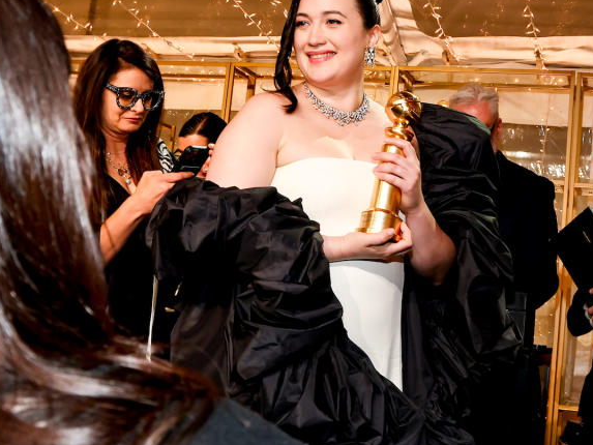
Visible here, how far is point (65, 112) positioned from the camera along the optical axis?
2.43 ft

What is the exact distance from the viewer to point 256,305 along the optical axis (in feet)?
6.07

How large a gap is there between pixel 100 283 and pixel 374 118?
166 centimetres

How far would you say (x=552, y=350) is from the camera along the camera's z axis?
18.9ft

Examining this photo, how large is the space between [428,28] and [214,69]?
1846 millimetres

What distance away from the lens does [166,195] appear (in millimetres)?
1899

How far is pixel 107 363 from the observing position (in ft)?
2.42

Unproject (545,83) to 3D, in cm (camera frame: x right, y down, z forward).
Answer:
(199, -111, 642)

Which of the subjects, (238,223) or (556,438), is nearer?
(238,223)

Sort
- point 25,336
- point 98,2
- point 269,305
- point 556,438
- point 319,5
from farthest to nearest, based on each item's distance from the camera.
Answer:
point 98,2 → point 556,438 → point 319,5 → point 269,305 → point 25,336

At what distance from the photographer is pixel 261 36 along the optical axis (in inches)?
265

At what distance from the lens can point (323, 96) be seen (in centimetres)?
224

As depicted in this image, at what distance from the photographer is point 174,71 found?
702cm

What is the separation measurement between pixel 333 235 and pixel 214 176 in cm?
34

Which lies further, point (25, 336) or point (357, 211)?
point (357, 211)

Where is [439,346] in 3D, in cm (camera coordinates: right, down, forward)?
(38, 33, 218)

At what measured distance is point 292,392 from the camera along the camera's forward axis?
5.98 feet

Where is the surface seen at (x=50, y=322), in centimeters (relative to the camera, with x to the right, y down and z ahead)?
(-22, 9, 72)

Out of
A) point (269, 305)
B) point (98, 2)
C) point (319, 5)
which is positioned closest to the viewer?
point (269, 305)

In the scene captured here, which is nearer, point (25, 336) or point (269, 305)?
point (25, 336)

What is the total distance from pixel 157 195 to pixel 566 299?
4.37 meters

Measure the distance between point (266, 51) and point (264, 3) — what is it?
488 mm

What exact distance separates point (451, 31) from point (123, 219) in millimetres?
4514
